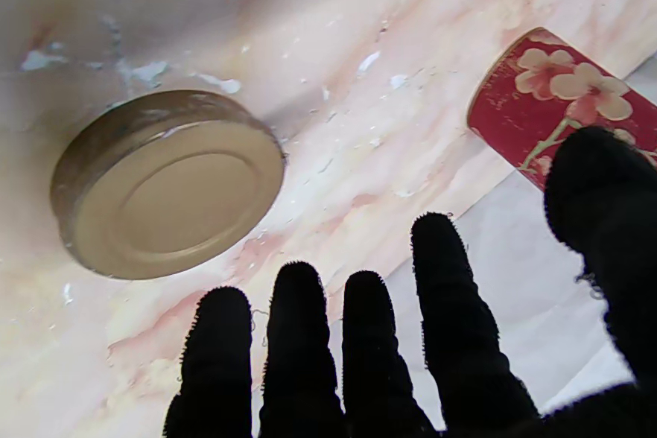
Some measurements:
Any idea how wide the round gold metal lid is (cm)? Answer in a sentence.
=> The true width of the round gold metal lid is 8.4 cm.
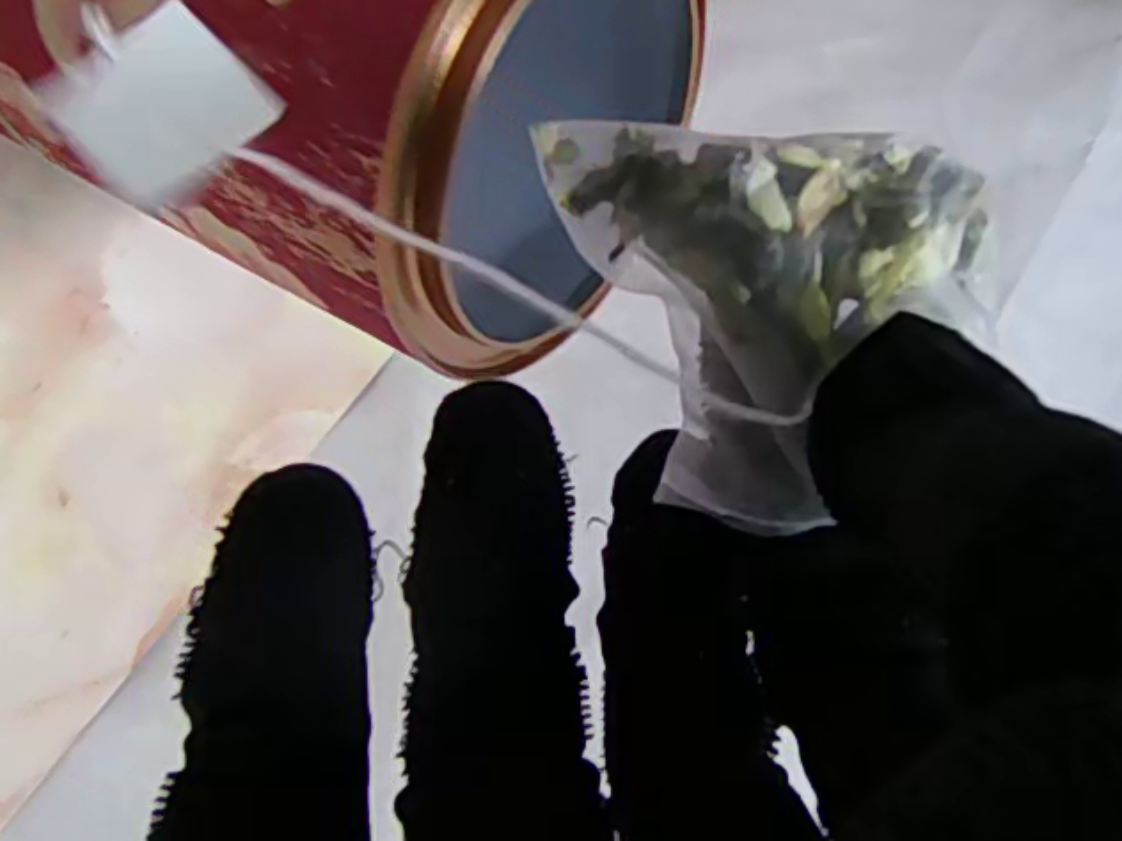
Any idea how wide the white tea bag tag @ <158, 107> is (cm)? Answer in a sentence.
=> The true width of the white tea bag tag @ <158, 107> is 2.5 cm.
